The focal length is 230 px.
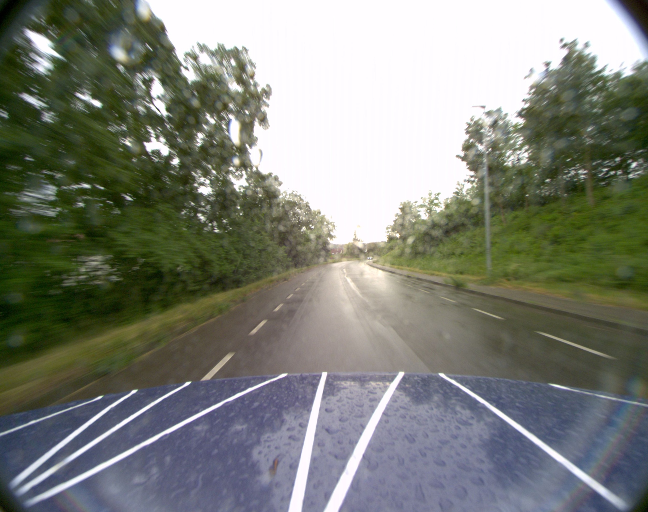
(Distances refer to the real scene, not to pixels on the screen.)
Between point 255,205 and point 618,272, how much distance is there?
1397 centimetres

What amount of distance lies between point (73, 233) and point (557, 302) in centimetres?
1260

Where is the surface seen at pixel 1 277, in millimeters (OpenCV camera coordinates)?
(-4178, 238, 2933)

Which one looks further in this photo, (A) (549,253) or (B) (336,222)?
(B) (336,222)

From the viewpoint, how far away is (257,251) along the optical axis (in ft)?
34.4

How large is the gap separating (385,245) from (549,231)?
205 feet

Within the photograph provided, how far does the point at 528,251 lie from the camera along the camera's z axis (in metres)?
11.5

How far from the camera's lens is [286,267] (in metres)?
25.2

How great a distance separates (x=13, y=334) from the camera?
330cm

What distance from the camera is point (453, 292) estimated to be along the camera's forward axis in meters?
10.0

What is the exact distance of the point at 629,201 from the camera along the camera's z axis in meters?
9.90

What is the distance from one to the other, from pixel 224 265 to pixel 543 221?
17.0 metres

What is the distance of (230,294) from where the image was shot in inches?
357

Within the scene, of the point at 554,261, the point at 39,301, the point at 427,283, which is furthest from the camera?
the point at 427,283

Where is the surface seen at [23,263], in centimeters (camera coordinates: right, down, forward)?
(-417, 6, 314)

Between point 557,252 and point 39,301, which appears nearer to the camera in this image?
point 39,301

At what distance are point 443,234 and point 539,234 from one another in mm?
12148

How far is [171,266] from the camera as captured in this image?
5210mm

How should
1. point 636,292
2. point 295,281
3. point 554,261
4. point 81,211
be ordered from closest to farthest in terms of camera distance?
point 81,211
point 636,292
point 554,261
point 295,281

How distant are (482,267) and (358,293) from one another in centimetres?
832

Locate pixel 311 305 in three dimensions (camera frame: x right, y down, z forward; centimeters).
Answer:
(-47, 162, 795)

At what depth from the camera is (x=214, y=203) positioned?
9053 millimetres

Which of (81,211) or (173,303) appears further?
(173,303)
